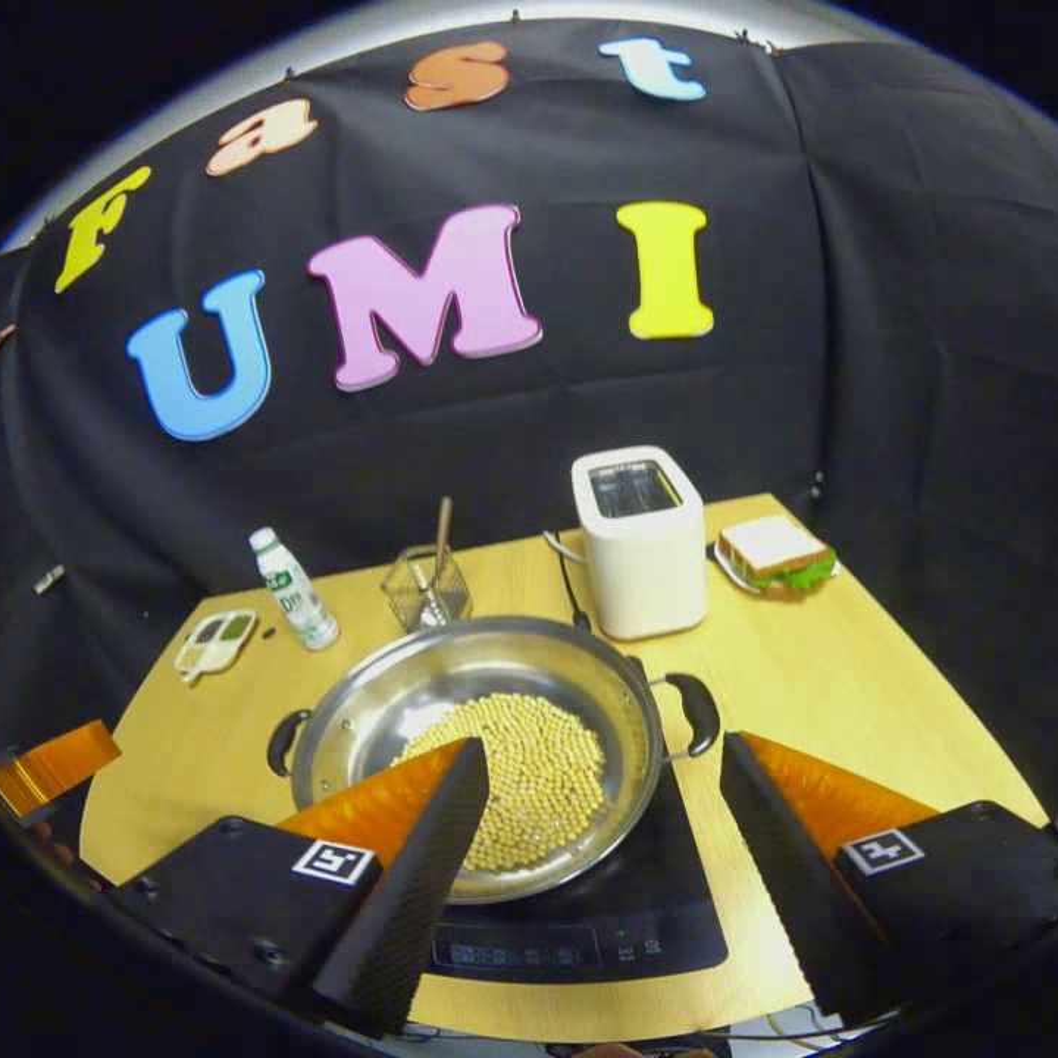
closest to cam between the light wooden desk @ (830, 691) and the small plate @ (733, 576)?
the light wooden desk
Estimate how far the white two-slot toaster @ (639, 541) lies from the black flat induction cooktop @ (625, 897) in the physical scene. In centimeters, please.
34.2 centimeters
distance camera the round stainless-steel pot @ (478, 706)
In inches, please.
15.3 inches
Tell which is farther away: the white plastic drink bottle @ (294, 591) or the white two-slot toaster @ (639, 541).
the white plastic drink bottle
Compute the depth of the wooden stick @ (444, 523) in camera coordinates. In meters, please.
0.591 meters
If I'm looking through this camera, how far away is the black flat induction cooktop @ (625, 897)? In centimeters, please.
22.4 centimeters
